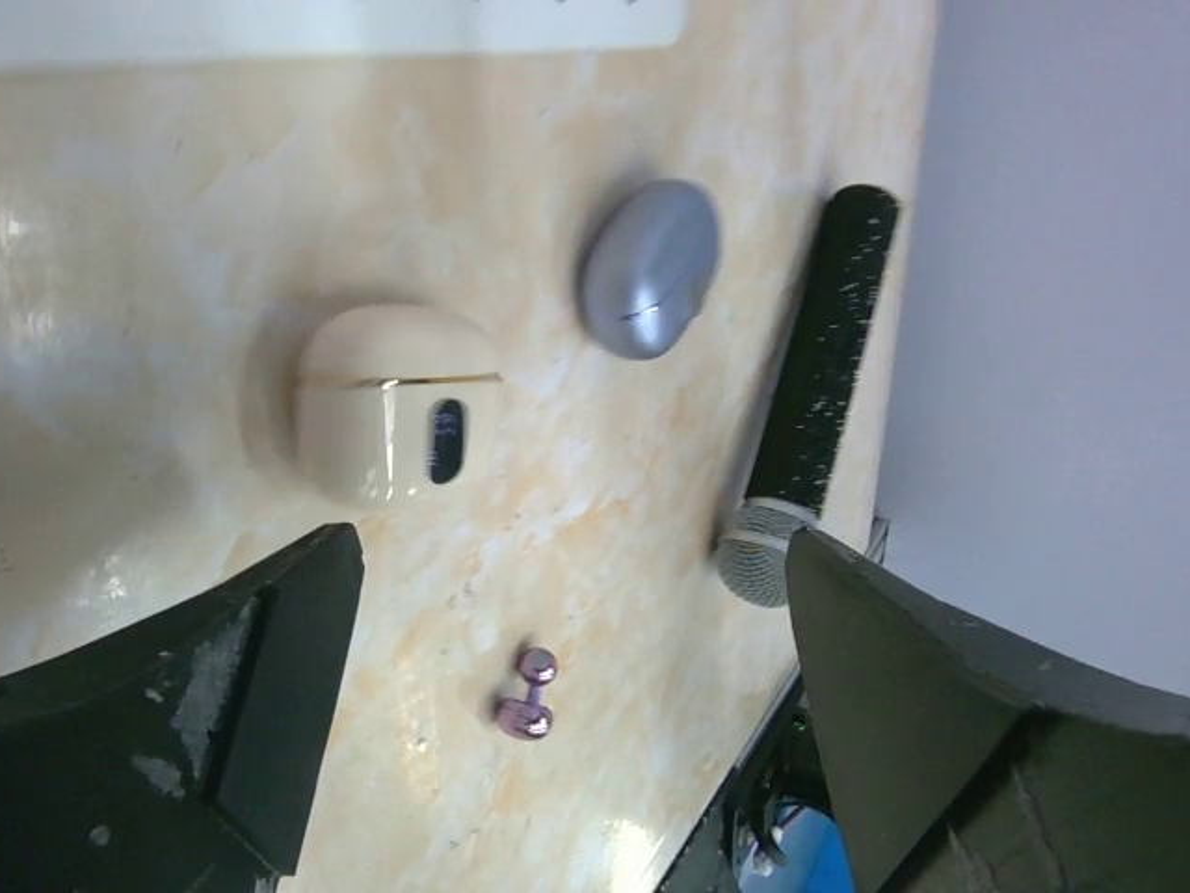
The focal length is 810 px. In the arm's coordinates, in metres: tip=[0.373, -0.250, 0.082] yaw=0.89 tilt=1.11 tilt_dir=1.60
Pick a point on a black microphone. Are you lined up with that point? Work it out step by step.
Black microphone: pixel (798, 451)
Spot straight below the gripper: (395, 508)
Offset right in the picture ≈ 0.266 m
Offset up in the picture ≈ -0.044 m, ignoring height (the point only appears above the landing spot because of the viewpoint)
Picture right, in the arm's axes = (cos(yaw), sin(yaw)) = (cos(0.89), sin(0.89)) = (0.629, 0.777)
Picture up, in the arm's axes = (-sin(yaw), cos(yaw)) = (-0.777, 0.629)
Move = offset right × picture right + offset up × picture up = 0.266 × (0.629, 0.777) + (-0.044) × (-0.777, 0.629) = (0.202, 0.179) m
Goal = tip + move = (0.373, -0.250) + (0.202, 0.179) = (0.575, -0.071) m
Distance to move = √(0.202² + 0.179²) = 0.270 m
Lined up (within 0.02 m)? 0.270 ≥ 0.02, so no
